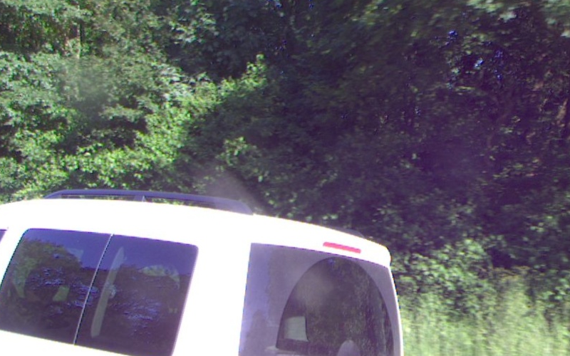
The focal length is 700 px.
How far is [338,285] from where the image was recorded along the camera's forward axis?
2.53 m

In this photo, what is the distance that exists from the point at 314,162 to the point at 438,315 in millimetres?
12297

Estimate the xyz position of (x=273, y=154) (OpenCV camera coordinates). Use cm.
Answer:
(-19, -46, 1566)

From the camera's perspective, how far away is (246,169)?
14.4 metres

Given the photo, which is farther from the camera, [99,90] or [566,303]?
[99,90]

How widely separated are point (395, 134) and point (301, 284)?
11380mm

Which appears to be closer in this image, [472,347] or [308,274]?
[308,274]

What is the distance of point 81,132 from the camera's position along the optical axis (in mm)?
21137

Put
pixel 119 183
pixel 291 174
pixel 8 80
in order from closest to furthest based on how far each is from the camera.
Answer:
pixel 291 174 → pixel 119 183 → pixel 8 80

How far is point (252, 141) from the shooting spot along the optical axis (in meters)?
16.1

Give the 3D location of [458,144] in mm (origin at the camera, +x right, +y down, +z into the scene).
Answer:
(3556, -677, 14337)

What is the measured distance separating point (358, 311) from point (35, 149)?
1898cm

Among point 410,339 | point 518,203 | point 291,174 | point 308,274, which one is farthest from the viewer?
point 291,174

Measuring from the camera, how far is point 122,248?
3415mm

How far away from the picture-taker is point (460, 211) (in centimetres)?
1266

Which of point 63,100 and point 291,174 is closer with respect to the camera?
point 291,174

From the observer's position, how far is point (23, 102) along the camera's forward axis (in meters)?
21.9

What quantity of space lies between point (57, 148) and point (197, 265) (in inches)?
780

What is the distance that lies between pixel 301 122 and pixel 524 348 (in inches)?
336

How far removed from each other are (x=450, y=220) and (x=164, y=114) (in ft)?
26.9

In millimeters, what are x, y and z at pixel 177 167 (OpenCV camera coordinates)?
(-2413, -183, 16982)

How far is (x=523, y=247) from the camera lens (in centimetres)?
1182

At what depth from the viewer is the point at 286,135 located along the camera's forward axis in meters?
15.7
